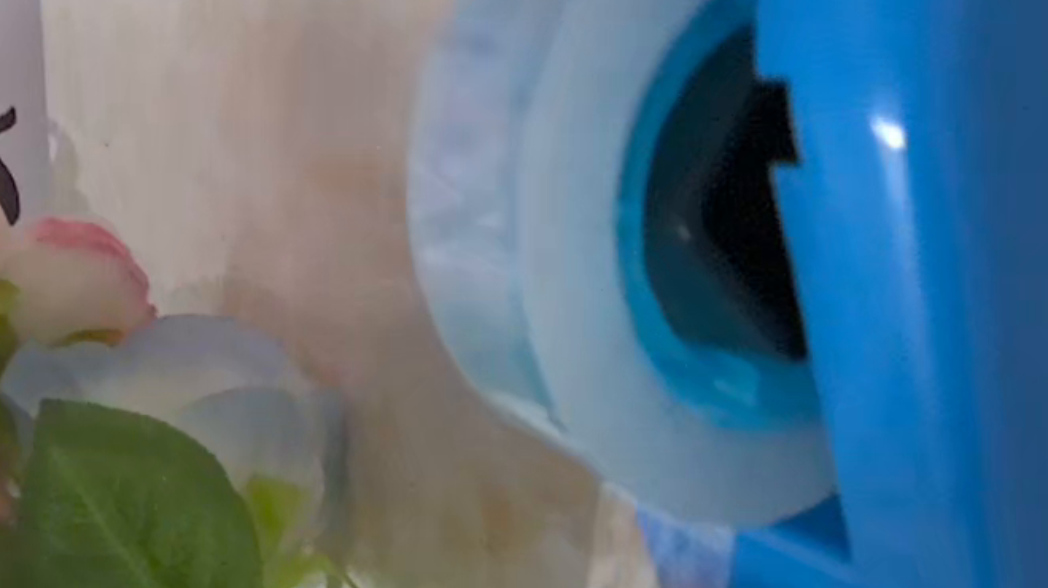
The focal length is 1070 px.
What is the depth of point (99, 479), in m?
0.19
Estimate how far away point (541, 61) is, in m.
0.08
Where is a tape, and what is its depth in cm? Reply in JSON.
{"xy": [601, 124], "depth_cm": 7.6}
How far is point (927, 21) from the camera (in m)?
0.07
